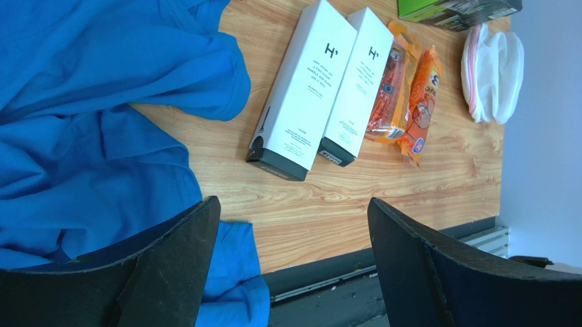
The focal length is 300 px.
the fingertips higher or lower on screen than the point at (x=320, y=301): Higher.
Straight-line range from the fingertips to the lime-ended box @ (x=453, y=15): 44.2 centimeters.
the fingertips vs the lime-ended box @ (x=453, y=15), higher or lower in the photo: Lower.
